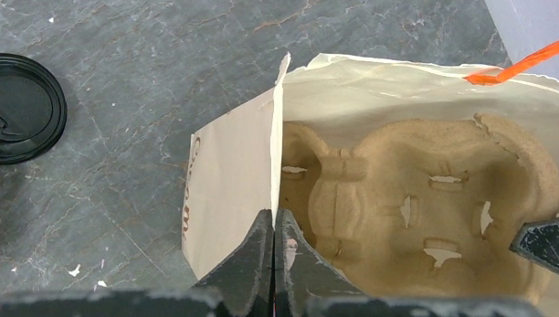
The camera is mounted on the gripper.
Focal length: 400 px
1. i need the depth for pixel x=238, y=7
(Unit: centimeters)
Roughly 43.7 cm
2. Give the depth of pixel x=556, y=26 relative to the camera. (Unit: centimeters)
Roughly 52.7 cm
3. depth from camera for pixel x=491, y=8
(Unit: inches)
Roughly 22.4 in
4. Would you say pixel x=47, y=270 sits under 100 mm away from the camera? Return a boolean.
False
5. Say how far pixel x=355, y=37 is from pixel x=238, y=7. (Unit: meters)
Roughly 0.144 m
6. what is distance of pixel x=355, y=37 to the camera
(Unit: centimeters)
Roughly 48.0 cm
